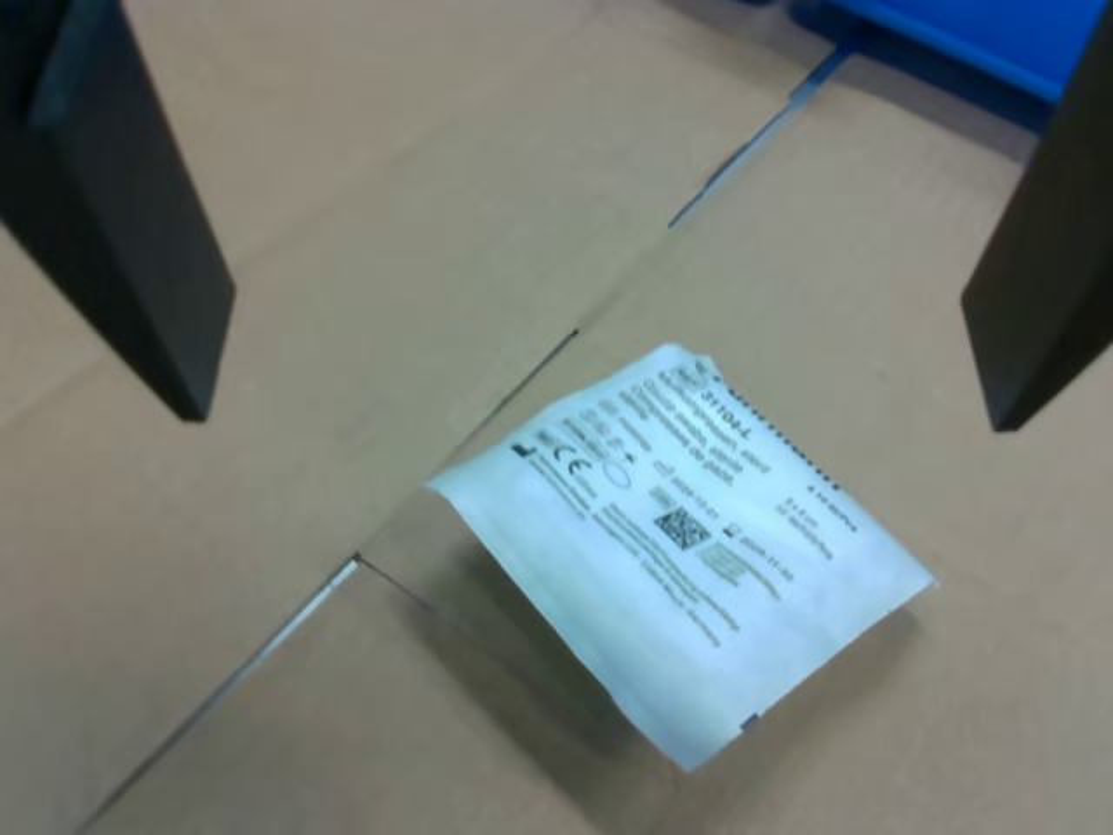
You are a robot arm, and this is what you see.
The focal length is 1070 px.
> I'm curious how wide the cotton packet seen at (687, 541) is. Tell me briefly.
I'd put it at 68mm.
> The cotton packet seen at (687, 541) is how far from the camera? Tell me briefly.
Depth: 192mm.
